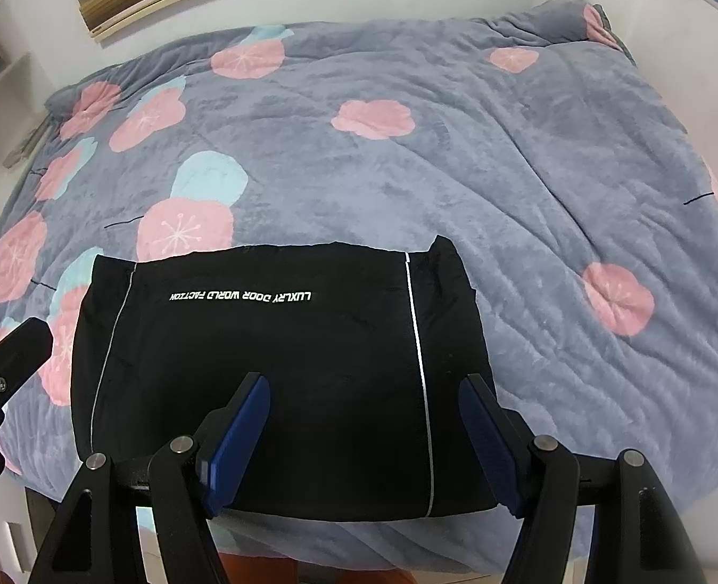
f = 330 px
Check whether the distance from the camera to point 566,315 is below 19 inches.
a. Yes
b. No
a
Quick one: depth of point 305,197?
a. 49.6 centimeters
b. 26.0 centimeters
a
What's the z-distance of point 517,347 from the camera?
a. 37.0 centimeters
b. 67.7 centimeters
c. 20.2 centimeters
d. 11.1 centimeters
a
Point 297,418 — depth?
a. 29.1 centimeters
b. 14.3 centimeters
a
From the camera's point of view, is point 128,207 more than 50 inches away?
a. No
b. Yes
a
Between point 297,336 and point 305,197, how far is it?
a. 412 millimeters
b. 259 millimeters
b
